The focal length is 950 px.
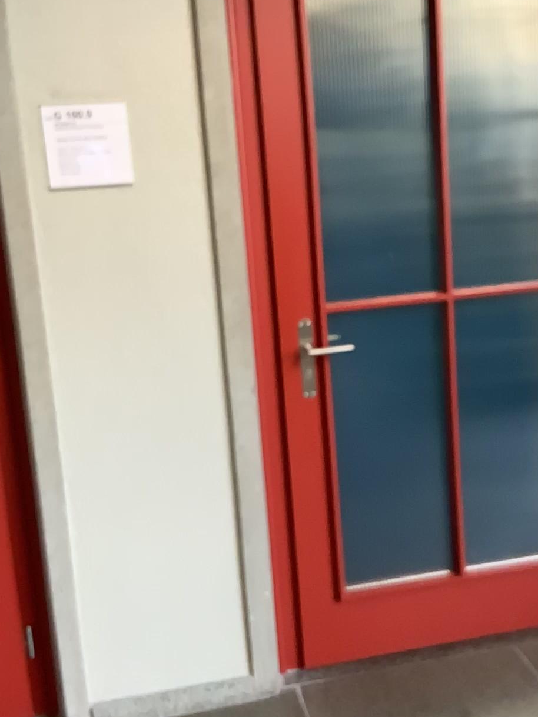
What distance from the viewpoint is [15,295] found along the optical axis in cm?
251

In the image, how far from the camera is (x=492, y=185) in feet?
9.75

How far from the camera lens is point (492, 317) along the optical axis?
3026 mm

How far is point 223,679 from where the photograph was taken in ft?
9.22

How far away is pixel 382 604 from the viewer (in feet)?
9.65

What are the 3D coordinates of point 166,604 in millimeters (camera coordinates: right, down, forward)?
(-290, 695, 2732)

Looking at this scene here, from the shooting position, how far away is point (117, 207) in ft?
8.26

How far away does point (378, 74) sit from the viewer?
2635 mm

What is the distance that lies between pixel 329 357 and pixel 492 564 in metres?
0.89

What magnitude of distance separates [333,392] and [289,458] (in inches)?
9.2

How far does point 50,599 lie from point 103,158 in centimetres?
121

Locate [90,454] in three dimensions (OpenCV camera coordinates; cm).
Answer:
(-48, 26, 263)

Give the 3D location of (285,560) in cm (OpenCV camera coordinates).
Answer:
(5, 60, 286)

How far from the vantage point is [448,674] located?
282 centimetres

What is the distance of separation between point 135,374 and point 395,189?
2.98 feet

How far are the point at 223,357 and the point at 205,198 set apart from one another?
44cm

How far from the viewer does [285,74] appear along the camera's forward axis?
2.58m
